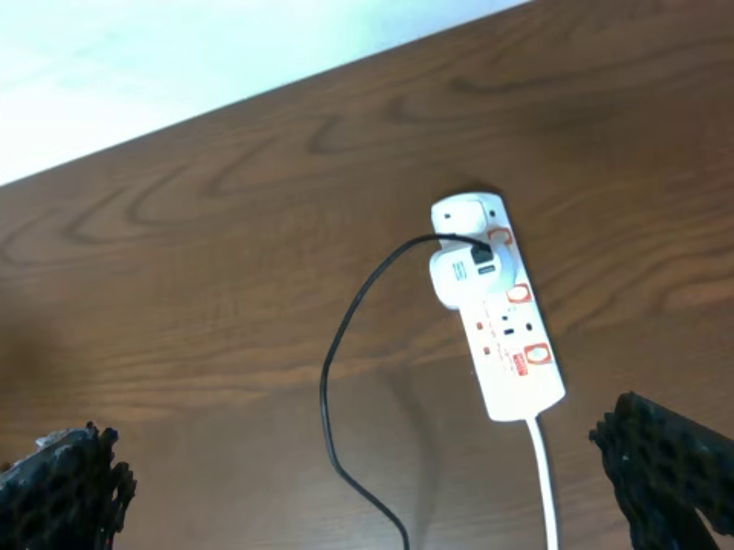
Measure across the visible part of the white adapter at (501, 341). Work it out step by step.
Real size: about 26.3 cm
Opposite edges: (452, 196), (550, 484)
Size in the image = sqrt((550 - 452)^2 + (484 - 196)^2) = 304 px
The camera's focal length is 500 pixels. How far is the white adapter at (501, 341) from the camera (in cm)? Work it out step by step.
Distance from the camera = focal length * real size / size in the image = 500 * 26.3 / 304 = 43.3 cm
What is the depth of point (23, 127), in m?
0.579
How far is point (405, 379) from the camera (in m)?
0.467
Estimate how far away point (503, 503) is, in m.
0.418
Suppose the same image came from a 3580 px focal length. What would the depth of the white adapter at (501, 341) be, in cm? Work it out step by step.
Distance from the camera = focal length * real size / size in the image = 3580 * 26.3 / 304 = 309.7 cm
